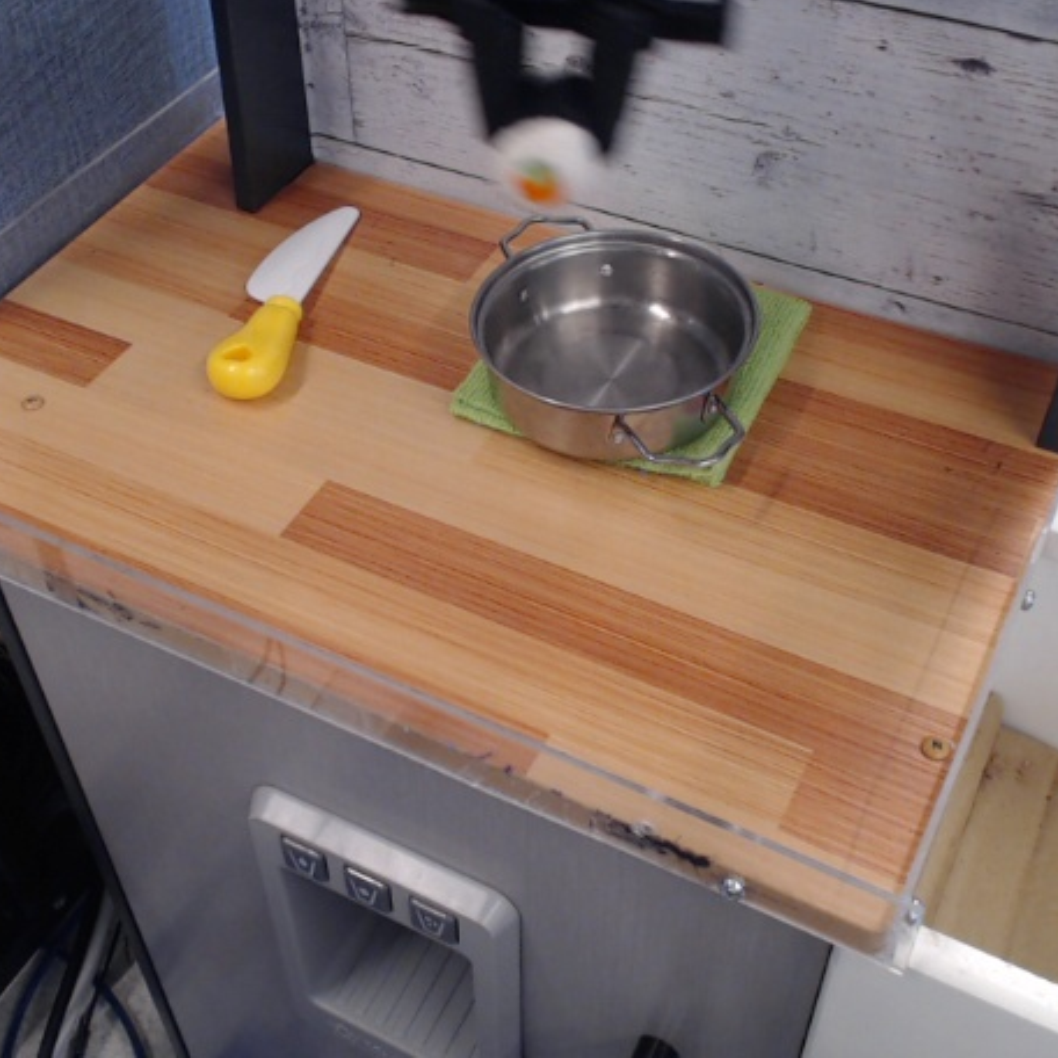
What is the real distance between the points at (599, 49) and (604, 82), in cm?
1.0
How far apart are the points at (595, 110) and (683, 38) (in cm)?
3.2
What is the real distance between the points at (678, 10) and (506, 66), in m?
0.052
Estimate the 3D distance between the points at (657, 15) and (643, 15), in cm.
0.9
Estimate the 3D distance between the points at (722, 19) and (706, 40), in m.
0.008
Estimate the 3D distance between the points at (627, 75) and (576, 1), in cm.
2.6
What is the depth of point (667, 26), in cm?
40.4
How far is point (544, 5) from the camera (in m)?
0.410
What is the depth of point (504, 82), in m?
0.420
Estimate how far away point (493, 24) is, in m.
0.407
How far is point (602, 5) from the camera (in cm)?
40.3
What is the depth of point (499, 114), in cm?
42.8
